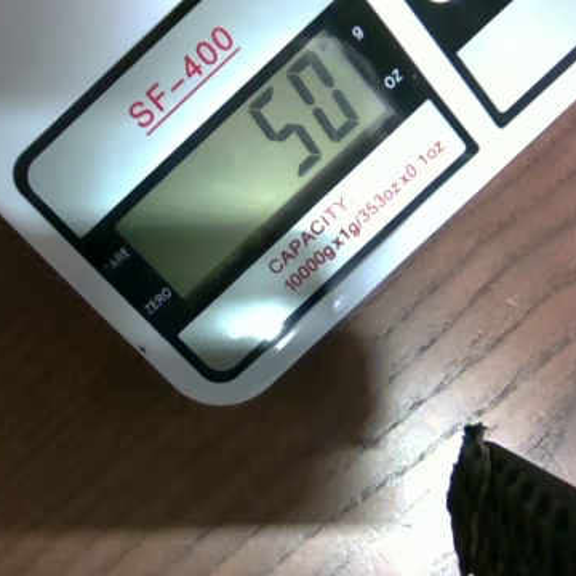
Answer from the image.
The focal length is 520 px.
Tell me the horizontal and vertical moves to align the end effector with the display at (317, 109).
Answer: 2.0cm to the right and 6.0cm up.
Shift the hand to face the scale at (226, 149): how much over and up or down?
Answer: Move the gripper 0.3cm to the right and 5.3cm up.
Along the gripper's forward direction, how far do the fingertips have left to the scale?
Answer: Estimated 2.5cm.
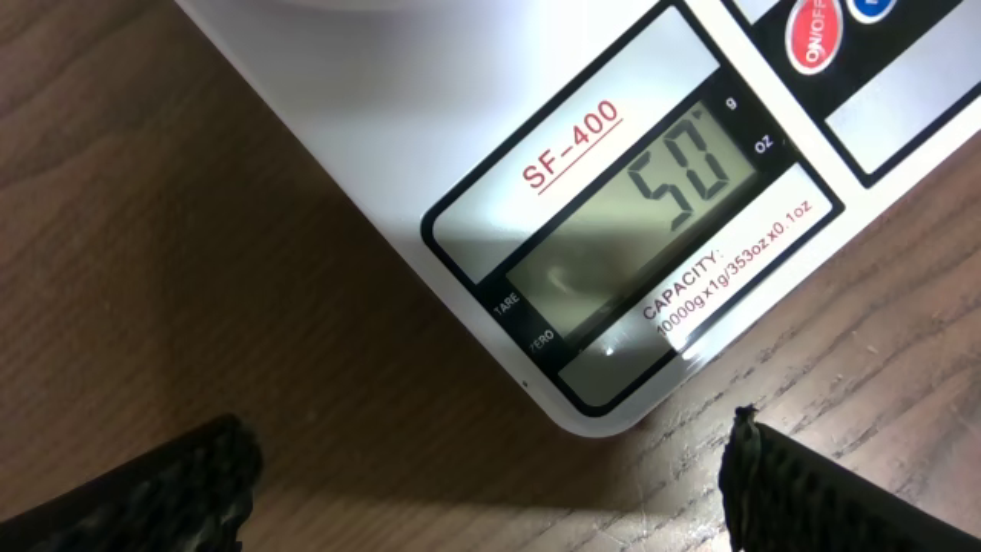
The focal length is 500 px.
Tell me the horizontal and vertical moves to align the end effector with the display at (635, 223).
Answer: 2.9cm to the right and 3.8cm up.
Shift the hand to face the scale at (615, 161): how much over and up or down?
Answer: Move the gripper 2.5cm to the right and 4.9cm up.
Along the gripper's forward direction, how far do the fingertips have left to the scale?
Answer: Estimated 2.8cm.
